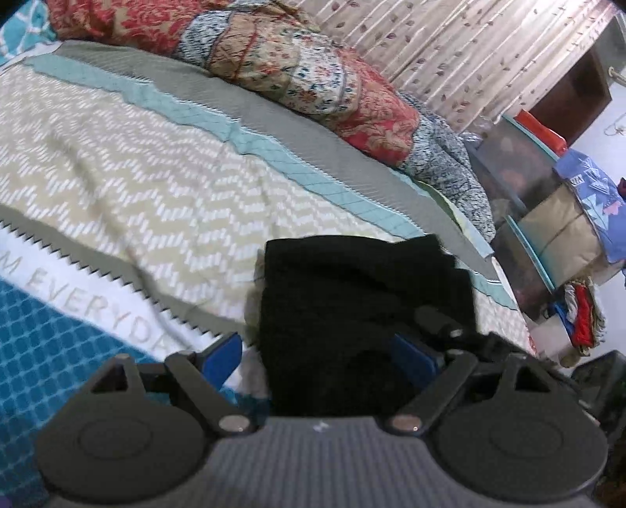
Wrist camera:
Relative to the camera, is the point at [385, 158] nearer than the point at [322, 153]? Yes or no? No.
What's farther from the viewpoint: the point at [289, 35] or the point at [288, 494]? The point at [289, 35].
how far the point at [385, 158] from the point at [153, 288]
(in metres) 0.690 metres.
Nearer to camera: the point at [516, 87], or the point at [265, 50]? The point at [265, 50].
